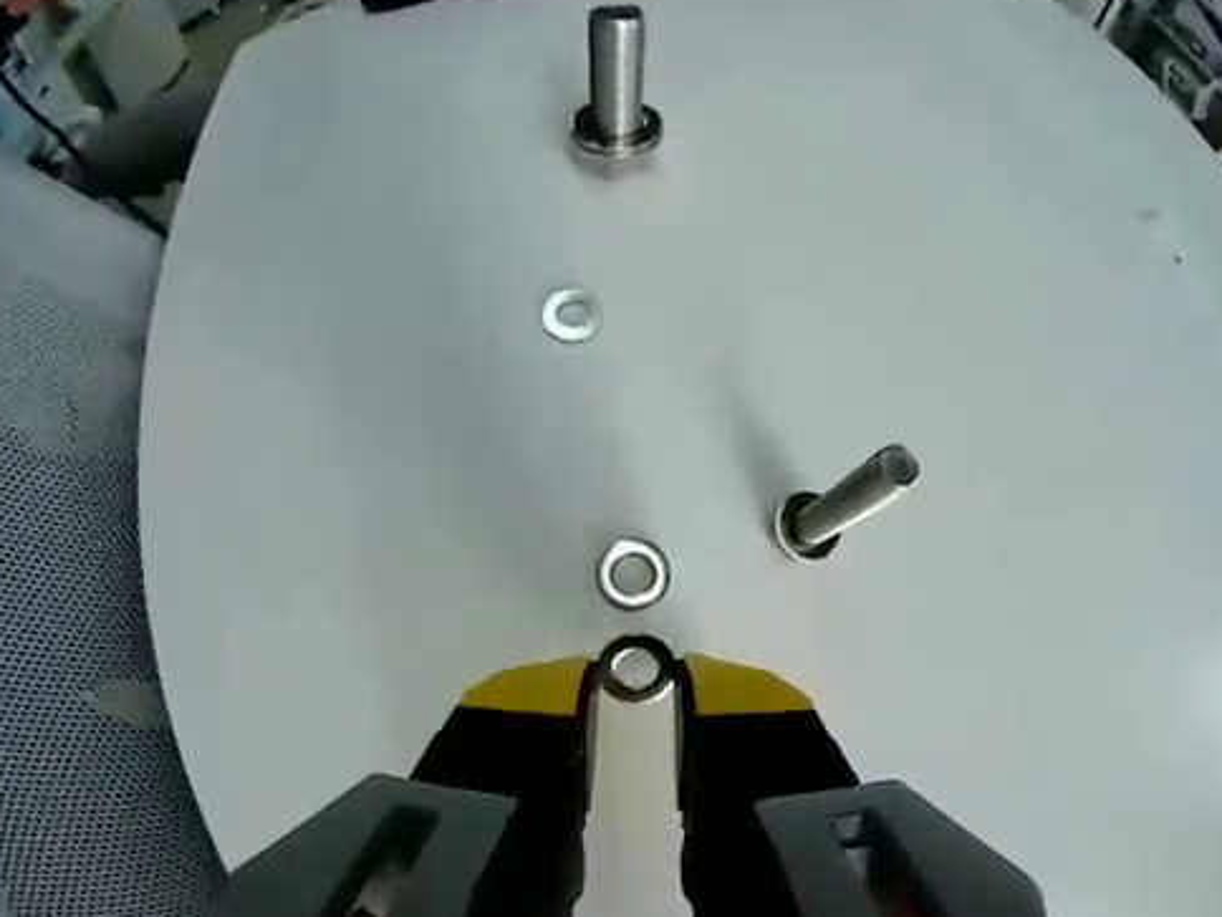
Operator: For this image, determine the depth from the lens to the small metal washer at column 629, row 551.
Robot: 5.6 in
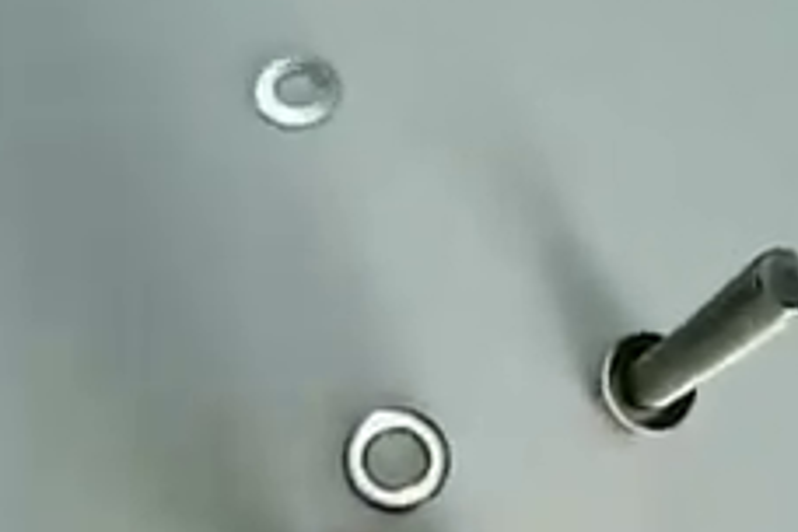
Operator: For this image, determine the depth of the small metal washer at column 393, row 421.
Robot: 5.4 in
